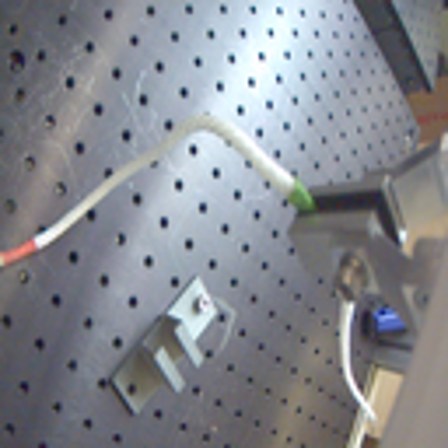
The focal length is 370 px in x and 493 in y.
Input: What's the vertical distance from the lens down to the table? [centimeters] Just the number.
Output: 25.2
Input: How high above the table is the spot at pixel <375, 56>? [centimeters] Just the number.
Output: 0.0
